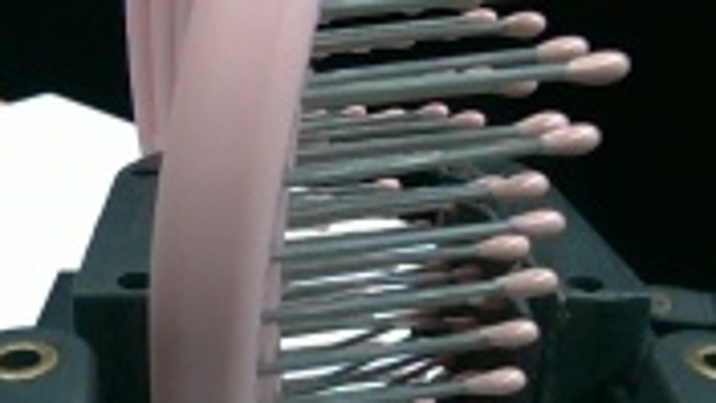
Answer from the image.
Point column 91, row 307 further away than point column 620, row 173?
no

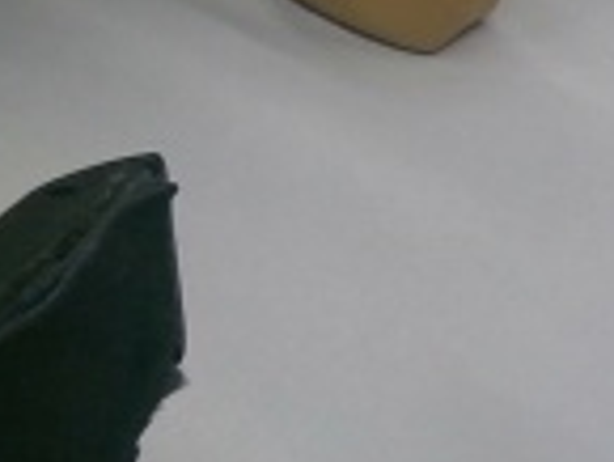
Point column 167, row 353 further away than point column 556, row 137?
no

